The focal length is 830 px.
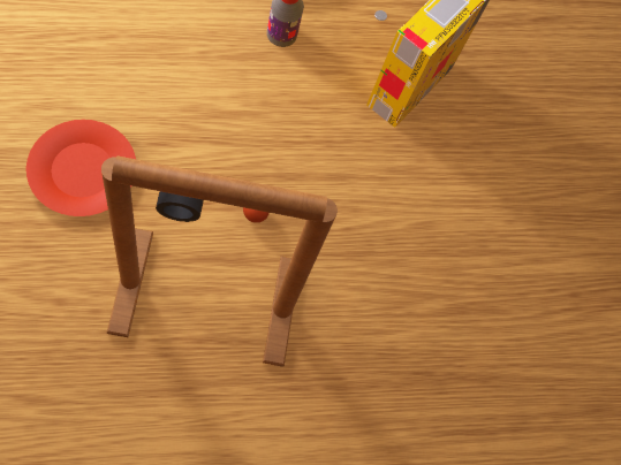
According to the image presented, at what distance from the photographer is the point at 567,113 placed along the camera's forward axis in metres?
1.404

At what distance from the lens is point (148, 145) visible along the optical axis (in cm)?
126.4

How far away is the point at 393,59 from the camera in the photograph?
1.217 m

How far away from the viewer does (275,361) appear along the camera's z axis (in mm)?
1156

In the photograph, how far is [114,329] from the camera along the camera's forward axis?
3.733 ft

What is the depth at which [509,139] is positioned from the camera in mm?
1367

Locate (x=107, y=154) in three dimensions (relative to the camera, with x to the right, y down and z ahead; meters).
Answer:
(-0.307, -0.118, 1.244)

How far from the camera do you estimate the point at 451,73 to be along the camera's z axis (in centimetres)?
140.0

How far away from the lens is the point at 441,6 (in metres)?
1.194

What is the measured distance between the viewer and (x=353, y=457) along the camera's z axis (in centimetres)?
113.6

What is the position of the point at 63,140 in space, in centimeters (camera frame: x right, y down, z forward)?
(-37.2, -13.8, 123.6)

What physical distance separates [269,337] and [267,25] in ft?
1.718

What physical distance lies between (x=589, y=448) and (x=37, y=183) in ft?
2.871

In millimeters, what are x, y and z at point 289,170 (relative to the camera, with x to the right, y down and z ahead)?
(-32, -95, 1285)

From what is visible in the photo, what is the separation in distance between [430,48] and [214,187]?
1.533 feet

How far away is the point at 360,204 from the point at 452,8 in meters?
0.317
